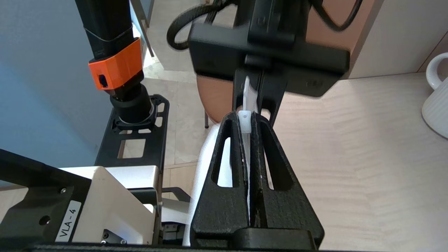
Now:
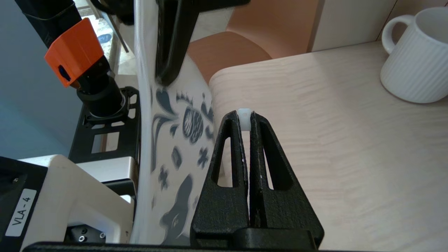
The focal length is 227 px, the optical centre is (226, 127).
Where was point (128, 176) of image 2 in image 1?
[152, 185]
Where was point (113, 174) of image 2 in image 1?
[138, 181]
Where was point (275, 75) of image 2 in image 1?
[311, 101]
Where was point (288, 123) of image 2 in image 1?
[323, 152]
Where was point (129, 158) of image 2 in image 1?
[154, 167]
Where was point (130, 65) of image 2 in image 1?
[153, 69]
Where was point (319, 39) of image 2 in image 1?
[357, 67]
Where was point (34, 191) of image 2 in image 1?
[79, 204]
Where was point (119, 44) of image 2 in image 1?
[145, 47]
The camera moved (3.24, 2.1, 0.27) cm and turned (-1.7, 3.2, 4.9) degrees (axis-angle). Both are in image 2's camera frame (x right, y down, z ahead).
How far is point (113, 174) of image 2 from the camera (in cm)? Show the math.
Same point in image 1: (138, 181)
Lens distortion: small
With the camera's turn undone = (138, 181) rotated by (1.7, -3.2, -4.9) degrees = (129, 183)
Disparity in x = 129 − 113 = 16 px
Pixels from centre = 129 − 226 = -97 px
Depth = (focal length × move right − pixels from centre × move ahead) / disparity = (227 × 3.24 − (-97) × 0.27) / 16 = (735.48 − (-26.19)) / 16 = 761.67 / 16 = 47.6 cm
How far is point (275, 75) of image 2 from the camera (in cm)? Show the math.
Same point in image 1: (311, 101)
Lens distortion: small
With the camera's turn undone = (311, 101) rotated by (1.7, -3.2, -4.9) degrees = (294, 88)
Disparity in x = 294 − 275 = 19 px
Pixels from centre = 294 − 226 = 68 px
Depth = (focal length × move right − pixels from centre × move ahead) / disparity = (227 × 3.24 − 68 × 0.27) / 19 = (735.48 − 18.36) / 19 = 717.12 / 19 = 37.7 cm
